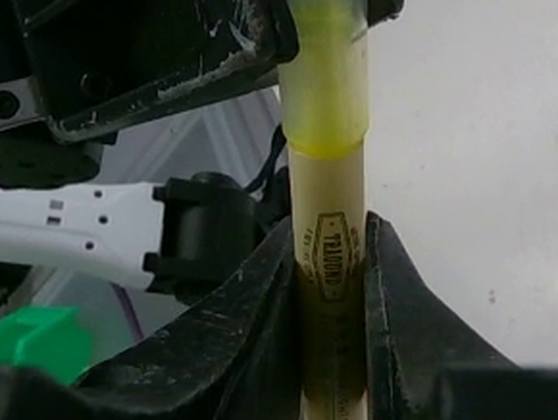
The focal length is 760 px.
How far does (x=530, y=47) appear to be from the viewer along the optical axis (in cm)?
51.0

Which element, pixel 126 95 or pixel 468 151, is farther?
pixel 468 151

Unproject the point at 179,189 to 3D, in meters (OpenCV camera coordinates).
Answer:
(-0.065, -0.014, 0.520)

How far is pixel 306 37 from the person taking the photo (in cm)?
9.7

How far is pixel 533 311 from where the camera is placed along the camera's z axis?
462 mm

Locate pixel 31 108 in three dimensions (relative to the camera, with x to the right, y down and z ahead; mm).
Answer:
(-53, -22, 169)

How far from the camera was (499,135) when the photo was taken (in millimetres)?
513

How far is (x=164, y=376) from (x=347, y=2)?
0.050 m

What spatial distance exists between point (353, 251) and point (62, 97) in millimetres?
73

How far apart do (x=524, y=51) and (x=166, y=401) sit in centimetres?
49.7

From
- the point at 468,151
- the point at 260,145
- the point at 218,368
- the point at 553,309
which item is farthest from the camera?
the point at 260,145

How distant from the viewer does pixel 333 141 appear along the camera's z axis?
4.14 inches

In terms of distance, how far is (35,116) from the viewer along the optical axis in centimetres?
17.0

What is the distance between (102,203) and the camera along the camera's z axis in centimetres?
50.5

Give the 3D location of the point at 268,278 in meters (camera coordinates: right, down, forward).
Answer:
(-0.001, 0.010, 0.113)

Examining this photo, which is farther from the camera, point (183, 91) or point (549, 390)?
point (183, 91)

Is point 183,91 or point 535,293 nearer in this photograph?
point 183,91

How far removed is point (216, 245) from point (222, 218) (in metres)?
0.020

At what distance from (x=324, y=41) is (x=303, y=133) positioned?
0.014 meters

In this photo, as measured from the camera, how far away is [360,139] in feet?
0.355

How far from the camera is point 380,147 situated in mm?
601

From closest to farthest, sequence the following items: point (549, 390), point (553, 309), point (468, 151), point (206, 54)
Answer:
1. point (549, 390)
2. point (206, 54)
3. point (553, 309)
4. point (468, 151)
